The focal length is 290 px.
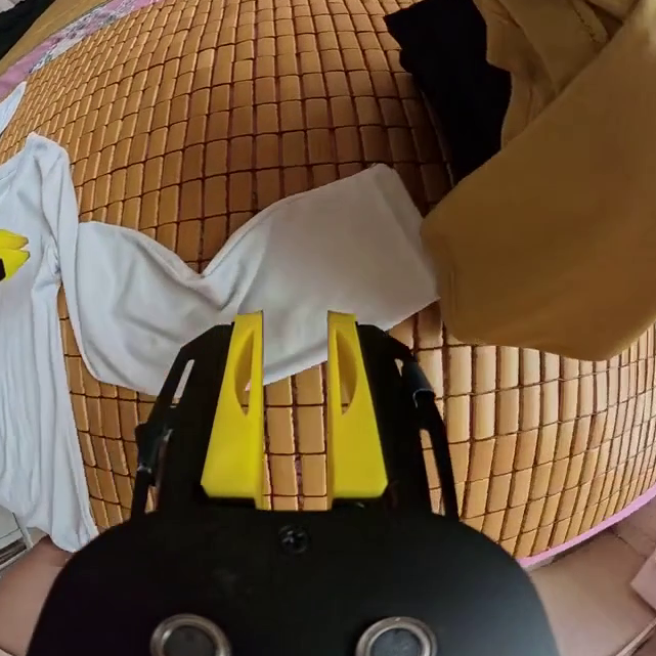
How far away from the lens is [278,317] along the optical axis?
219 mm

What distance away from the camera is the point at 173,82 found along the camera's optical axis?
0.740 feet

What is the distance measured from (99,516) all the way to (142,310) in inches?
10.28

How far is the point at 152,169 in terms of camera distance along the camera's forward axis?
0.223 meters

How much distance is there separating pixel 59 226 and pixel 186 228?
0.563 ft

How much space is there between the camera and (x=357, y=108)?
0.223 m

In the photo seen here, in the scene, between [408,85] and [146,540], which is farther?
[408,85]

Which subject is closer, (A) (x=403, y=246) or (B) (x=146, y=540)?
(B) (x=146, y=540)

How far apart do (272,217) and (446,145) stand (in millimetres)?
172

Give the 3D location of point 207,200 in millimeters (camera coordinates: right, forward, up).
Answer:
(-103, 222, 111)

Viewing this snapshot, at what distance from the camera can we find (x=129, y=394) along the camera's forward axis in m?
0.225

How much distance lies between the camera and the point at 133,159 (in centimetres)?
22.4

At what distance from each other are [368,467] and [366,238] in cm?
18.6

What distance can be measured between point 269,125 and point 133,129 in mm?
161

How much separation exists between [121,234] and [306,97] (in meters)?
0.222

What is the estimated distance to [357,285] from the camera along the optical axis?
0.219 metres

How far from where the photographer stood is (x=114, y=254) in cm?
22.0

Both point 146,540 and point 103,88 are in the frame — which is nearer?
point 146,540

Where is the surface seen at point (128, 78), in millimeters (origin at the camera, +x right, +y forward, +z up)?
(-247, 226, 321)

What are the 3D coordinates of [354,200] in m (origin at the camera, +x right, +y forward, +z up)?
(0.023, 0.220, 0.102)

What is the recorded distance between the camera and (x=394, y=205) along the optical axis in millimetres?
219
